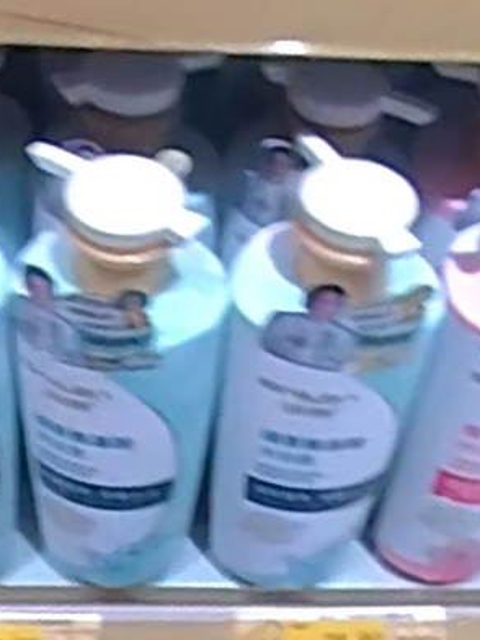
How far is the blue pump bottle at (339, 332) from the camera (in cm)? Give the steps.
Edge pixels: (376, 161), (234, 578)
Actual size ≈ 19.1 cm
Size in pixels = sqrt((376 - 234)^2 + (578 - 161)^2) = 441 px
Focal length ≈ 1050 px
Distance from the camera = focal length * actual size / size in pixels = 1050 * 19.1 / 441 = 45.5 cm
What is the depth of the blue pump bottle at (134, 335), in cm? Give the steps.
Edge pixels: (137, 154), (100, 587)
Actual size ≈ 18.7 cm
Size in pixels = sqrt((137 - 100)^2 + (587 - 154)^2) = 435 px
Distance from the camera = focal length * actual size / size in pixels = 1050 * 18.7 / 435 = 45.1 cm
